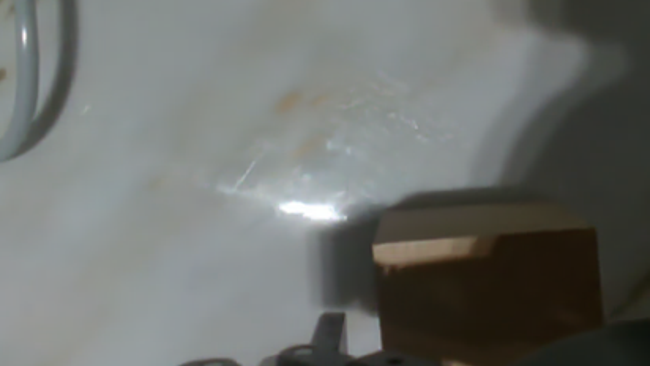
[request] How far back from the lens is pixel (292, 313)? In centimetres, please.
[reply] Approx. 25.4cm.
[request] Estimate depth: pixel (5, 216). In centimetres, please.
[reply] Approx. 26.5cm.
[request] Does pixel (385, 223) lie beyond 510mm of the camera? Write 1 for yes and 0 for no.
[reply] 0
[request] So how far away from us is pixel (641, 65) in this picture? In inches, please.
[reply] Approx. 9.1in.
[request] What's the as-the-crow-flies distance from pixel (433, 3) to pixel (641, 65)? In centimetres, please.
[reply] Approx. 7.2cm.
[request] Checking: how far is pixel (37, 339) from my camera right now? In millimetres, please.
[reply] Approx. 267mm.
